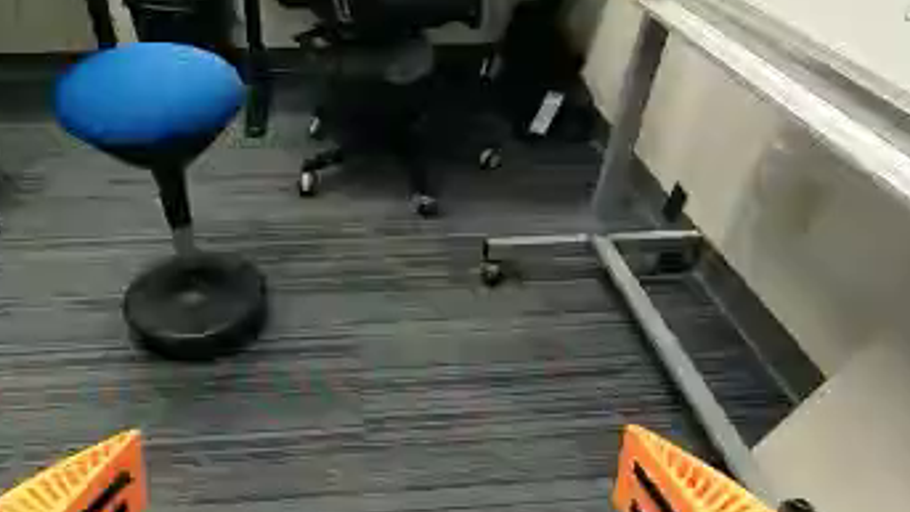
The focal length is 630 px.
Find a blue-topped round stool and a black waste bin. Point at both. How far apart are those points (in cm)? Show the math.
Blue-topped round stool: pixel (147, 96), depth ≈ 104.4 cm
Black waste bin: pixel (181, 9), depth ≈ 222.9 cm
Difference across the image ≈ 76.0 cm
Depth difference = 222.9 - 104.4 = 118.5 cm
Straight-line distance = √(difference across the image² + depth difference²) = √(76.0² + 118.5²) = 140.8 cm
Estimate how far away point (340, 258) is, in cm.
168.0
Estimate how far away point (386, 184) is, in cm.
197.6
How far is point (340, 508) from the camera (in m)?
1.123
